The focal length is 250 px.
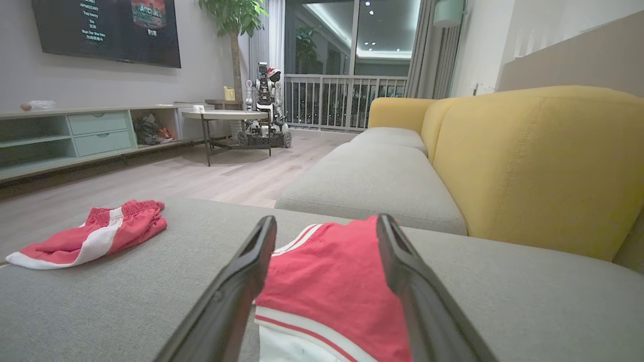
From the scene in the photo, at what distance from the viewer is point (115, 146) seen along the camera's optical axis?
1.985 metres

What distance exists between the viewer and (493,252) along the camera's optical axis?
43.4 centimetres

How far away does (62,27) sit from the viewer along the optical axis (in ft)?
5.589

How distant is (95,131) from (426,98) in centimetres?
370.8

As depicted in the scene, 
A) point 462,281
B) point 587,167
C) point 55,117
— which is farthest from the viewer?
point 55,117

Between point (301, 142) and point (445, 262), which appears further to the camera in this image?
point (301, 142)

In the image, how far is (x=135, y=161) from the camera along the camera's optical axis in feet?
7.834

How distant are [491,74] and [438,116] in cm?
52.7

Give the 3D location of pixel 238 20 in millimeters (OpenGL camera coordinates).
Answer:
(-1113, 2390, -3222)

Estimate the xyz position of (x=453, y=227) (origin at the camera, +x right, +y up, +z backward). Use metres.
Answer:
(0.351, -0.070, -0.663)

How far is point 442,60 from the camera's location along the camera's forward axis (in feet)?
10.740

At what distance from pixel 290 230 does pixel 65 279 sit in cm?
33.0

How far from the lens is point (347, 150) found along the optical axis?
1352mm

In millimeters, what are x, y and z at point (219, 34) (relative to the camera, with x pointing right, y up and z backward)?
(-1389, 2251, -3295)

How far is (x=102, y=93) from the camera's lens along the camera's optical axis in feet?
6.939

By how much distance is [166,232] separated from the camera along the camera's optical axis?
447 millimetres

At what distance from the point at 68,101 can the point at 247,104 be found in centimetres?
170.2

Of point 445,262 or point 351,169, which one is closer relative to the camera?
point 445,262

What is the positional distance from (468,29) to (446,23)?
0.264 metres

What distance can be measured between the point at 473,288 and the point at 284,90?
4.615 meters

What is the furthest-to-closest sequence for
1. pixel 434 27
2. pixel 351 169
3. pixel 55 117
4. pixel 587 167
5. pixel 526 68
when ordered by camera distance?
pixel 434 27 > pixel 55 117 > pixel 526 68 > pixel 351 169 > pixel 587 167

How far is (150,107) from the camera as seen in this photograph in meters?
2.196

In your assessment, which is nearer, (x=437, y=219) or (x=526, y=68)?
(x=437, y=219)
